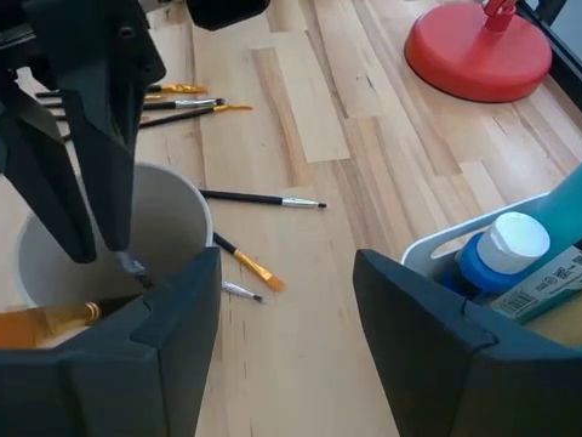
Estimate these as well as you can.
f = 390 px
Please find the distance between the cup seen at (171, 226) and the gripper's fingertips. I need it in cm. Leave out the unit.
Answer:
12.5
Under 10 cm from my fingertips to the brush seen at (274, 283)? True or false?
Answer:
false
